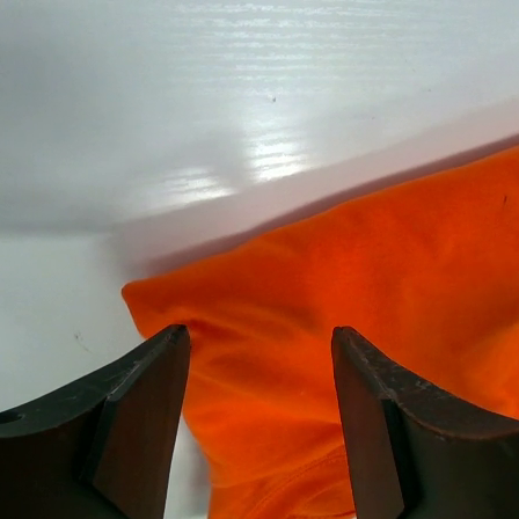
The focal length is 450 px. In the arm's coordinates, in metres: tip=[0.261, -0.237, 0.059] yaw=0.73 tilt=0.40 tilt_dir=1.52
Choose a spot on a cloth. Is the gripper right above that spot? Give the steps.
Cloth: pixel (475, 271)
Where the gripper would land: (245, 301)
Offset right in the image ≈ 0.094 m
Offset up in the image ≈ -0.002 m
Image right, in the arm's axes = (cos(yaw), sin(yaw)) = (cos(0.73), sin(0.73)) = (0.745, 0.667)
Image up, in the arm's axes = (-sin(yaw), cos(yaw)) = (-0.667, 0.745)
Move = offset right · image right + offset up · image up = 0.094 · (0.745, 0.667) + (-0.002) · (-0.667, 0.745) = (0.071, 0.061) m
Goal = tip + move = (0.261, -0.237) + (0.071, 0.061) = (0.332, -0.176) m
Length of the move = √(0.071² + 0.061²) = 0.094 m
Lined up (within 0.02 m)? 0.094 ≥ 0.02, so no
